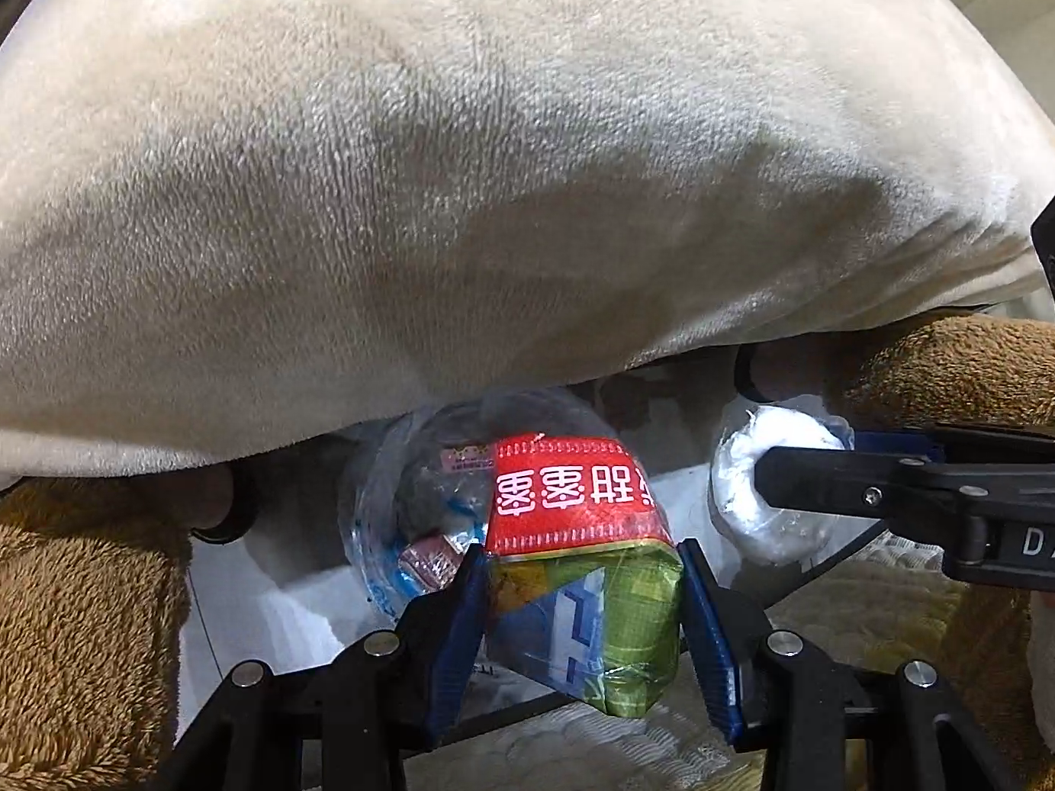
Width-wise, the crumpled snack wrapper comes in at 45 mm.
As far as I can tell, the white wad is 138 mm from the camera.
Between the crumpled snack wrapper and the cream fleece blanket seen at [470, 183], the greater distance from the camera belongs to the crumpled snack wrapper.
